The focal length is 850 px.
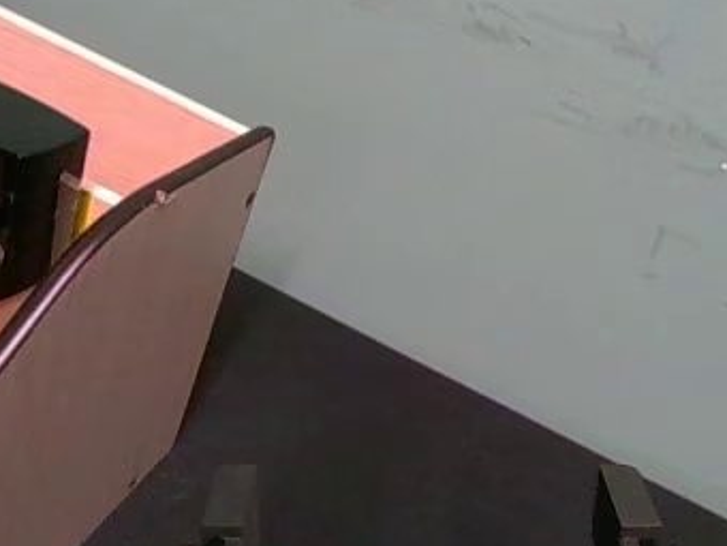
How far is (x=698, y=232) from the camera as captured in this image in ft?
1.250

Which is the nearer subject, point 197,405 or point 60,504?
point 60,504

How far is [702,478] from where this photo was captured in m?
0.429

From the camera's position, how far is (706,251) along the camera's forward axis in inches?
15.10

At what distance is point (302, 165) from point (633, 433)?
0.218 metres

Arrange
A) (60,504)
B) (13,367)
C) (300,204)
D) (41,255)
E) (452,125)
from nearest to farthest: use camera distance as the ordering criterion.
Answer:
(13,367) → (41,255) → (60,504) → (452,125) → (300,204)

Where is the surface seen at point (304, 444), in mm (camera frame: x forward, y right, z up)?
(356, -24, -71)

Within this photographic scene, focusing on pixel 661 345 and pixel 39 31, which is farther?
pixel 661 345

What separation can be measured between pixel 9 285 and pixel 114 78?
0.092 m

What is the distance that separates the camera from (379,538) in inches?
12.86

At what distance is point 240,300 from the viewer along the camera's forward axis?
0.428m

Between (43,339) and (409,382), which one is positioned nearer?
(43,339)

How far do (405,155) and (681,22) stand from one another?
0.459ft

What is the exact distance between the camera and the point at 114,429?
259 millimetres

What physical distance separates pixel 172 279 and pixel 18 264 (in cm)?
4.9

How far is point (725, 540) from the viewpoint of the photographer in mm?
399

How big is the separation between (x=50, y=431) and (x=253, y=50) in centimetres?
25.2

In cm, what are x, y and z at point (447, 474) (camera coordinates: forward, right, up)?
(37.0, 3.7, -8.7)

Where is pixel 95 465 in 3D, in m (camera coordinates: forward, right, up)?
(0.258, -0.080, -0.058)

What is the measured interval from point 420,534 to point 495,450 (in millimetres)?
73

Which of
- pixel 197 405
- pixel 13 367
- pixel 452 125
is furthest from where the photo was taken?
pixel 452 125

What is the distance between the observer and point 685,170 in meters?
0.372

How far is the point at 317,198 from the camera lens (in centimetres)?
43.7
